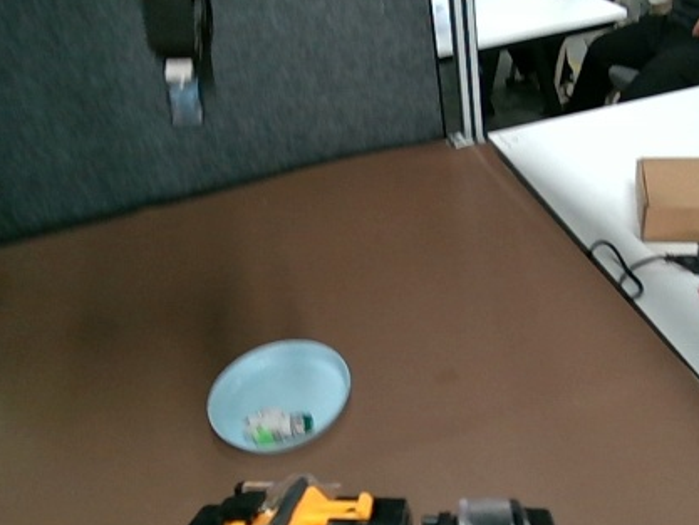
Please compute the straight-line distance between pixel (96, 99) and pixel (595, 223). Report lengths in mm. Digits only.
943
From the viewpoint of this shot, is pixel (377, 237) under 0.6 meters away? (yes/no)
no
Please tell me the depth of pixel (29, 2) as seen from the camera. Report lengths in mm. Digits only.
1196
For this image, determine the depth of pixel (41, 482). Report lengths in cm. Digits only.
81.6
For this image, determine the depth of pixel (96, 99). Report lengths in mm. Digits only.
1292
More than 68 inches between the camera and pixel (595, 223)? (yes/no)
no
